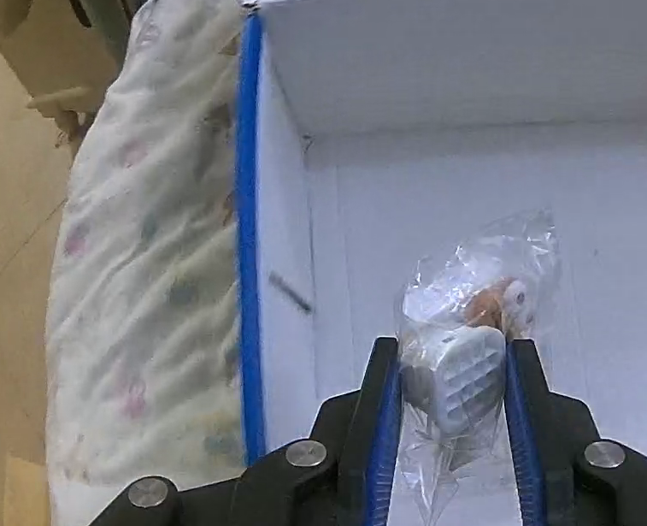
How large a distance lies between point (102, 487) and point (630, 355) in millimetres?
319

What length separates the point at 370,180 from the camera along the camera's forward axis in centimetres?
30.9

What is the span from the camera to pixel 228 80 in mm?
372

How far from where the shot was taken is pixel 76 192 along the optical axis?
0.351 m

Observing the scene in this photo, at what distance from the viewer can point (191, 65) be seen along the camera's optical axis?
1.269 ft

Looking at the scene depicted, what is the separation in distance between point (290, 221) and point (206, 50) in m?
0.217

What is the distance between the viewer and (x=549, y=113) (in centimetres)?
28.6

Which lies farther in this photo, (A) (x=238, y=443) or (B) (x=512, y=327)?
(A) (x=238, y=443)

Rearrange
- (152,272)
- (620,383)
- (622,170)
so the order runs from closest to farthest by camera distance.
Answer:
(620,383) → (622,170) → (152,272)

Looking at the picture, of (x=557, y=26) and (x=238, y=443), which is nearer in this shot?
(x=557, y=26)

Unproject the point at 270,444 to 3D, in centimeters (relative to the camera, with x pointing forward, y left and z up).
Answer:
(18.1, 2.1, -6.4)

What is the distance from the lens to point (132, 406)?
0.298m

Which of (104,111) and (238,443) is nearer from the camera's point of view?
(238,443)

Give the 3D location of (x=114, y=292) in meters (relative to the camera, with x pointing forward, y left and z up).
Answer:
(0.326, 0.137, -0.021)

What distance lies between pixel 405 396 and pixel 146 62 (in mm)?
361

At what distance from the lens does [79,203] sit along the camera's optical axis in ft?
1.136

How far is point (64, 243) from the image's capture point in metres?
0.346

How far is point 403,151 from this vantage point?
30.9 cm

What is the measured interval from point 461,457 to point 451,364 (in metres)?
0.025

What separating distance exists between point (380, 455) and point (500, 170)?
9.66 inches

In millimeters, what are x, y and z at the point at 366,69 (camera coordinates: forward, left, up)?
(251, -19, 96)

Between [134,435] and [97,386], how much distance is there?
1.71 inches

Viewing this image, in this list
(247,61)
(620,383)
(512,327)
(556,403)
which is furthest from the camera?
(620,383)
